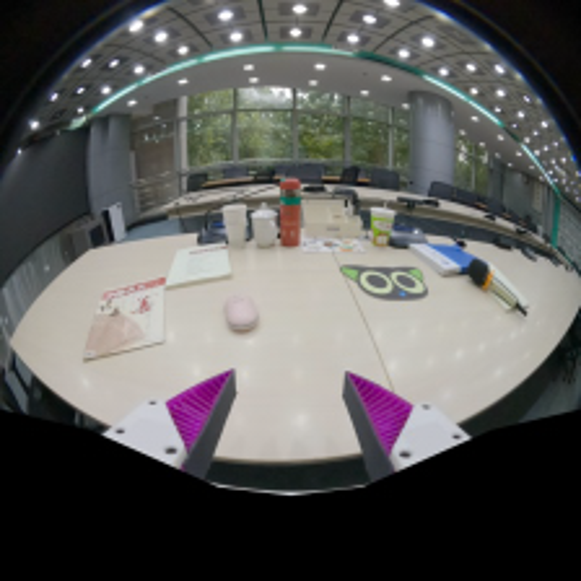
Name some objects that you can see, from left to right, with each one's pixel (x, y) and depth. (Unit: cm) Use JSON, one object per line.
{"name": "magazine", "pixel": [128, 317], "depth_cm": 41.4}
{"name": "black office chair", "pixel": [195, 180], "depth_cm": 386.9}
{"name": "white notebook", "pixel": [201, 263], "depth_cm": 62.4}
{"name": "black office chair", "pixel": [229, 172], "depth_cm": 396.0}
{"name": "pink computer mouse", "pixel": [242, 312], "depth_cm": 41.0}
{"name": "white mug", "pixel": [265, 232], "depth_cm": 70.4}
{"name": "black office chair", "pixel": [265, 175], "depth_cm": 273.6}
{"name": "red bottle", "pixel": [291, 188], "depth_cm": 64.4}
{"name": "black office chair", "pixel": [304, 172], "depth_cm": 267.9}
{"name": "black office chair", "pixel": [351, 175], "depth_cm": 282.4}
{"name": "black office chair", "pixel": [379, 177], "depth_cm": 295.2}
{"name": "green and white cup", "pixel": [382, 221], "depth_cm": 68.1}
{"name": "black office chair", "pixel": [437, 190], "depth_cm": 295.6}
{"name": "blue book", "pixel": [457, 255], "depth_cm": 66.1}
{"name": "black office chair", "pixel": [465, 198], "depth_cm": 311.7}

